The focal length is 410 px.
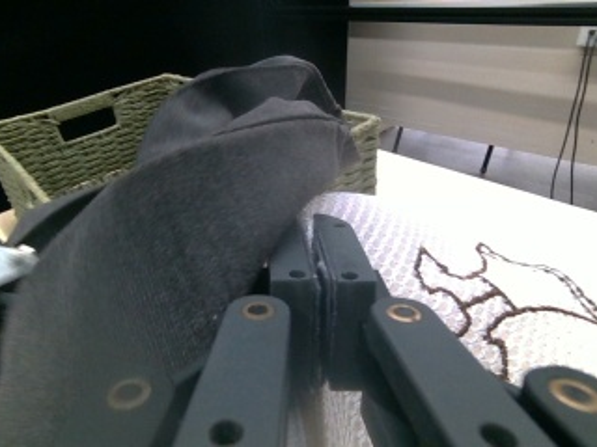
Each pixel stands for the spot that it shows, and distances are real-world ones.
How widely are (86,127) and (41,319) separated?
0.555 m

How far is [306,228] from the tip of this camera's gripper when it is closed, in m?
0.005

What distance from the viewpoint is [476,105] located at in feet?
4.687

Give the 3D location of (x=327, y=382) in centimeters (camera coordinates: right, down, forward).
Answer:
(0.6, 3.3, 8.4)

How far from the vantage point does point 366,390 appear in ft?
0.249

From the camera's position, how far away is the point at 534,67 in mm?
1266

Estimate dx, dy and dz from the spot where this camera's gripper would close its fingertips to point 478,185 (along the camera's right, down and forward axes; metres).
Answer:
(0.202, -0.050, 0.361)

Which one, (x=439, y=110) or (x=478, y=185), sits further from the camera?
(x=439, y=110)

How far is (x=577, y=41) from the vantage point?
1.171 meters

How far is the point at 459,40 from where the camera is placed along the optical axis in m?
1.363

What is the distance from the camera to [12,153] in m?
0.457

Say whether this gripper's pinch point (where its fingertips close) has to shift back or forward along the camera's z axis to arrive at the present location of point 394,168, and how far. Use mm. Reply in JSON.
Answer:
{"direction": "forward", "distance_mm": 410}

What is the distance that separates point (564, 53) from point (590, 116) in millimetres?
200

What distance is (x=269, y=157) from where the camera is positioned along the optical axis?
105mm

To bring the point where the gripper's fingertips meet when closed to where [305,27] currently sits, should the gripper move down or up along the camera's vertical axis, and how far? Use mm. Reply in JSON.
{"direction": "up", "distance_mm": 581}

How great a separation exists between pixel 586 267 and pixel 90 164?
0.575m

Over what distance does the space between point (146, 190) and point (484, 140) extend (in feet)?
5.146

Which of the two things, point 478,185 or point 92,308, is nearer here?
point 92,308

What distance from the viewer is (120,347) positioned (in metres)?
0.086

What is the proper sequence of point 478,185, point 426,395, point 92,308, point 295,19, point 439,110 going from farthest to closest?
point 439,110 → point 295,19 → point 478,185 → point 92,308 → point 426,395

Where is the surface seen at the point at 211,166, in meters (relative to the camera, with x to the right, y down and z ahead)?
(-0.020, -0.013, 0.094)

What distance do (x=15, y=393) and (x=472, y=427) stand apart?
0.092m

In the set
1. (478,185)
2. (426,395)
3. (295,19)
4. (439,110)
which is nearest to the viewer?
(426,395)

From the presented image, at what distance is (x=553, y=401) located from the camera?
0.054m

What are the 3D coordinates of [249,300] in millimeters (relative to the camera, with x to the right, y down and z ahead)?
(-9, 14, 73)

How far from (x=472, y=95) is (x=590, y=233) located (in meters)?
1.175

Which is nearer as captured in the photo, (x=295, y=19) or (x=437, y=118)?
(x=295, y=19)
